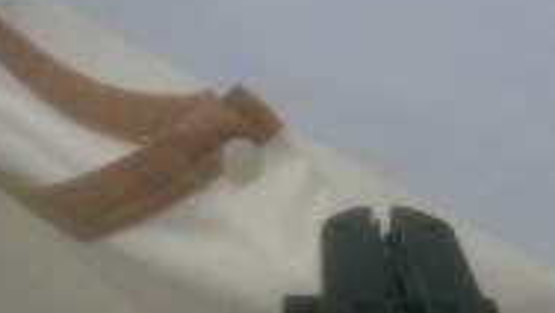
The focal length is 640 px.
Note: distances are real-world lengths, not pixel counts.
* **distance between point (154, 110) and point (488, 146):** 5.4 inches
* **distance camera to point (464, 54):** 11.8 inches
* **depth gap point (441, 87) vs point (219, 225):** 5.0 inches
* **point (154, 110) depth (from camera):** 7.0 inches
* **greater camera distance (point (518, 228), point (512, 261)):** point (518, 228)
* **point (464, 54) to point (518, 228) dist:** 4.3 inches
* **point (488, 146) camera distance:** 9.8 inches
* **3D dist point (441, 87) to point (512, 261):** 4.4 inches
